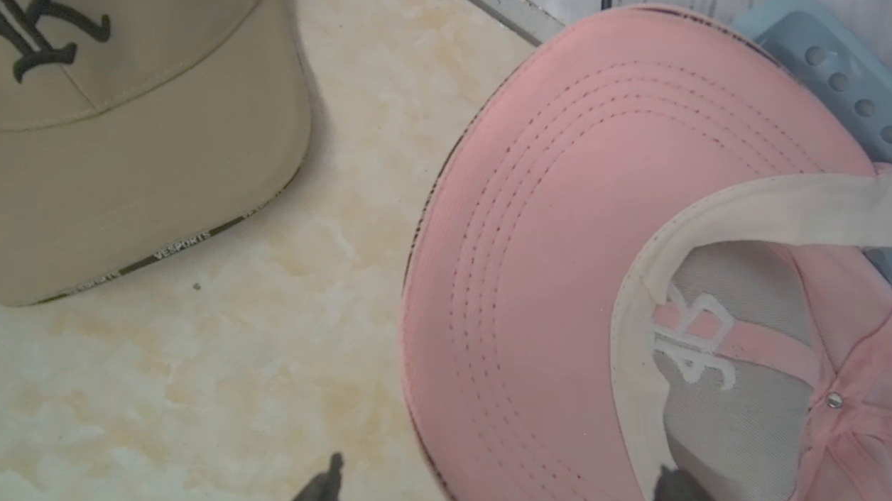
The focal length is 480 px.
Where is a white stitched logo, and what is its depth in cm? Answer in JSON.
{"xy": [692, 350], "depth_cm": 18.8}
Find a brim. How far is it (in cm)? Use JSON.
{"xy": [67, 205], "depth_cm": 21.5}
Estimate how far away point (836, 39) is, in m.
0.20
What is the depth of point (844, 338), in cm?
21.3
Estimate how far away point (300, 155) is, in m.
0.23
